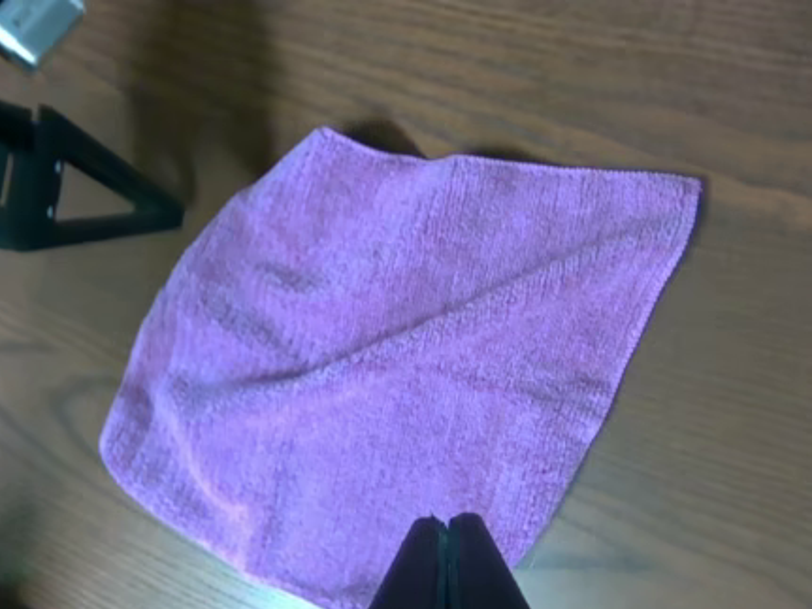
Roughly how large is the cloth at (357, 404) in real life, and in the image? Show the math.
Real span ≈ 28.1 cm
Edge pixels: (274, 585), (473, 157)
Span in the image = √((473 − 274)² + (585 − 157)²) = 472 px
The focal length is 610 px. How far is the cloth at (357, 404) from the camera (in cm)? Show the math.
Depth = focal length × real span / span in the image = 610 × 28.1 / 472 = 36.3 cm
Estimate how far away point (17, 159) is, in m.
0.269
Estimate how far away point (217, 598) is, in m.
0.389
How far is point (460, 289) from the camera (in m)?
0.342
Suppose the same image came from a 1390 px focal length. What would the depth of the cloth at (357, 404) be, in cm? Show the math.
Depth = focal length × real span / span in the image = 1390 × 28.1 / 472 = 82.8 cm
